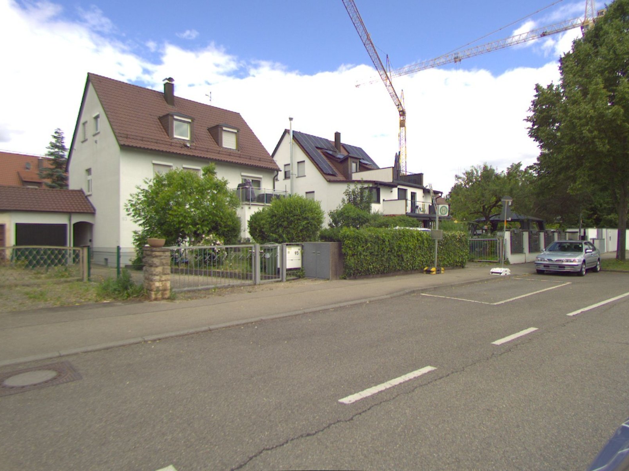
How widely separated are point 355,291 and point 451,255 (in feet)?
25.0

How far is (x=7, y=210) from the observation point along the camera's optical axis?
20.8 m

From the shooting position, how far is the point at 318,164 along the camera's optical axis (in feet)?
110

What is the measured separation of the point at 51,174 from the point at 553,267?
38062 mm

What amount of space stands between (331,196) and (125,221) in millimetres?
16310

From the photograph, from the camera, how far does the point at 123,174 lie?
21004 millimetres

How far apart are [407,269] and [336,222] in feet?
44.3

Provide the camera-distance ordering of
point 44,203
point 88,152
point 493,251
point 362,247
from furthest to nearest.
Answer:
point 88,152
point 44,203
point 493,251
point 362,247

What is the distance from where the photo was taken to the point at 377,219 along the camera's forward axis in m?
24.3

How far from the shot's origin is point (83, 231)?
988 inches

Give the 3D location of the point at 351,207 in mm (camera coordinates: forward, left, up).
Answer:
(24721, -2362, 1720)

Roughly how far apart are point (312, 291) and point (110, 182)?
17.1 m

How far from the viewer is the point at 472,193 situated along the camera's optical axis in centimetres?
2304

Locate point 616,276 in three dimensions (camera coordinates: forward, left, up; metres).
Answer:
(14.32, -11.22, -1.46)

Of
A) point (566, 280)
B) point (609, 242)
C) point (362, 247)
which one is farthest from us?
point (609, 242)

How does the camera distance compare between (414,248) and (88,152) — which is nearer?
(414,248)

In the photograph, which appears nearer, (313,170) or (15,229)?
(15,229)

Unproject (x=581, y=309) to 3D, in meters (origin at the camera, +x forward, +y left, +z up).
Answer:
(7.98, -5.51, -1.47)

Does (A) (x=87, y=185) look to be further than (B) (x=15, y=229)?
Yes

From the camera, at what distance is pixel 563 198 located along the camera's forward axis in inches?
1068

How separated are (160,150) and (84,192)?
22.4 ft

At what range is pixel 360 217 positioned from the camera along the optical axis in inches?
969

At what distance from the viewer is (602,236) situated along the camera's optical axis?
108 ft
